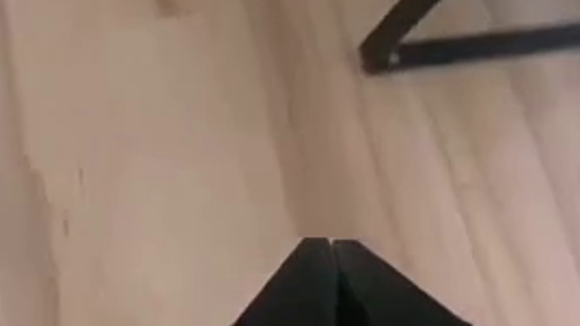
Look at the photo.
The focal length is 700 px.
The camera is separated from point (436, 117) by 369 millimeters.
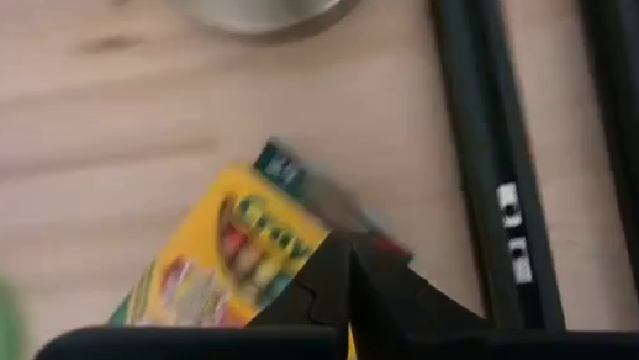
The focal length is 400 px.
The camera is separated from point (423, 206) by 154 millimeters.
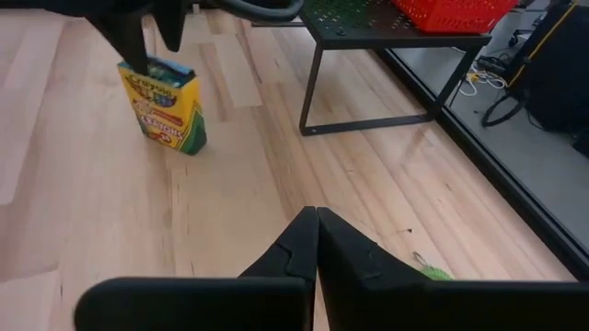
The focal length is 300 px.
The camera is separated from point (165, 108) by 296 millimeters.
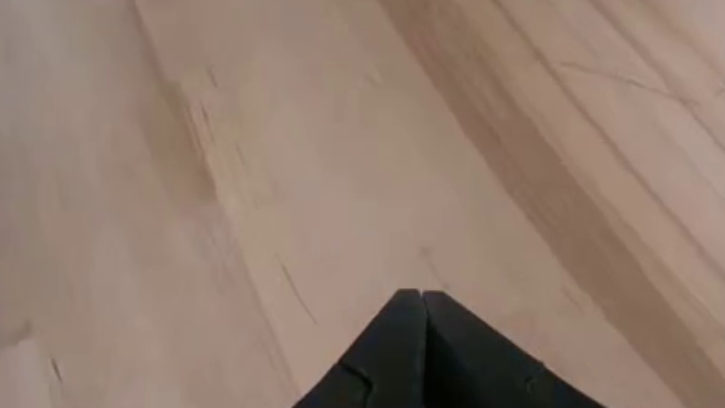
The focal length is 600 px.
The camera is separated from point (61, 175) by 281 millimeters.
